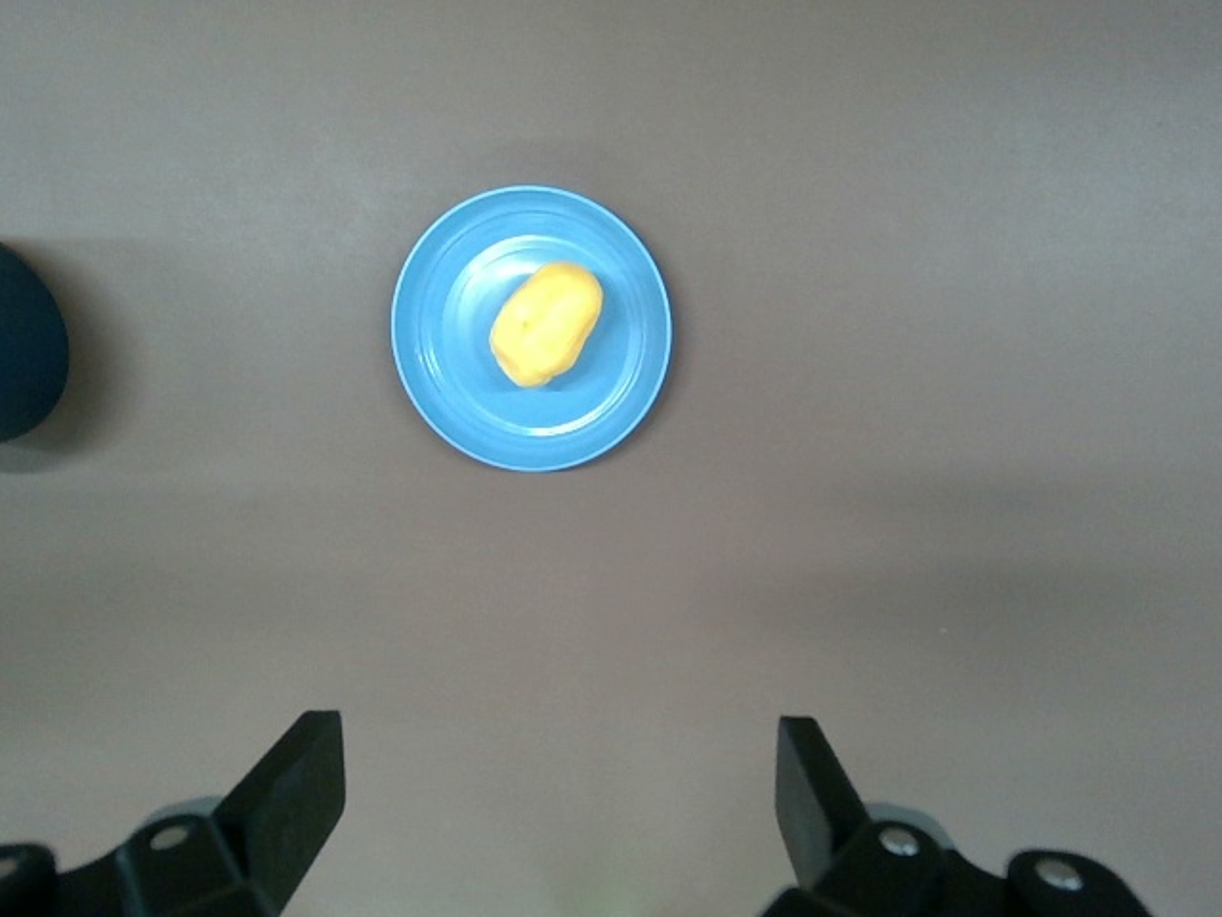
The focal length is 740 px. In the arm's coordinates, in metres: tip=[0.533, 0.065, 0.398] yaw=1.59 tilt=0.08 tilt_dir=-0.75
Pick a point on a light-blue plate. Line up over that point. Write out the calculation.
Light-blue plate: pixel (503, 234)
Spot straight below the gripper: (627, 446)
Gap right in the image ≈ -0.087 m
Gap up in the image ≈ 0.155 m
Image right, in the arm's axes = (cos(yaw), sin(yaw)) = (cos(1.59), sin(1.59)) = (-0.019, 1.000)
Image up, in the arm's axes = (-sin(yaw), cos(yaw)) = (-1.000, -0.019)
Move = gap right × image right + gap up × image up = -0.087 × (-0.019, 1.000) + 0.155 × (-1.000, -0.019) = (-0.153, -0.090) m
Target = tip + move = (0.533, 0.065) + (-0.153, -0.090) = (0.380, -0.025) m
Length of the move = √((-0.153)² + (-0.090)²) = 0.178 m
Already lined up (within 0.02 m)? 0.178 ≥ 0.02, so no
